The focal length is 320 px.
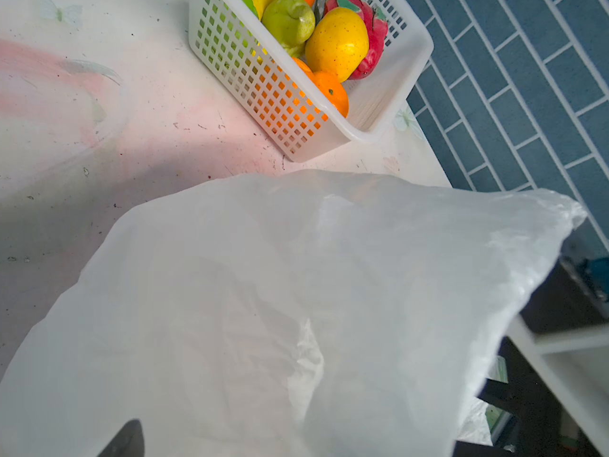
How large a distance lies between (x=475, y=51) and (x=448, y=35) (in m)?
0.060

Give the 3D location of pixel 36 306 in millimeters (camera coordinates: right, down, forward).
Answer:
(-193, 52, 197)

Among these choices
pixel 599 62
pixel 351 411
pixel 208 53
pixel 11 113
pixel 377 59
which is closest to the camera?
pixel 351 411

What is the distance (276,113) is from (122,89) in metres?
0.161

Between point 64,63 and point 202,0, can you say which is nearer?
point 64,63

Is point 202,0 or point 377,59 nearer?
point 202,0

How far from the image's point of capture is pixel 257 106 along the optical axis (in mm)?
365

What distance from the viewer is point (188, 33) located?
381 mm

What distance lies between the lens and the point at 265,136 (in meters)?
0.396

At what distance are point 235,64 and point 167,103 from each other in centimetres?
8.2

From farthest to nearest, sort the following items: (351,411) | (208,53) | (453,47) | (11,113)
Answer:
(453,47) → (208,53) → (11,113) → (351,411)

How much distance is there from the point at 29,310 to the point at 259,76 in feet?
0.930

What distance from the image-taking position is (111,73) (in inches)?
11.81

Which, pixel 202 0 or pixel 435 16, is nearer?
pixel 202 0

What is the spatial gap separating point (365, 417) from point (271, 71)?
293 millimetres

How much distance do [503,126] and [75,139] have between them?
2.228 ft

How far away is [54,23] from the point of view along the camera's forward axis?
11.09 inches

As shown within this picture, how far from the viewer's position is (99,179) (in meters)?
0.256

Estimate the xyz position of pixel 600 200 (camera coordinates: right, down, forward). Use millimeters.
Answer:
(450, -38, 587)

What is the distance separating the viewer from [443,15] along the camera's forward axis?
0.666m

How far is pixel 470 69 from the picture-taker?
2.153 feet

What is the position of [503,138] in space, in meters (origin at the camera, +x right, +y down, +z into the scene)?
(0.347, -0.148, 0.649)

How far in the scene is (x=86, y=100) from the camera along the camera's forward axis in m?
0.274
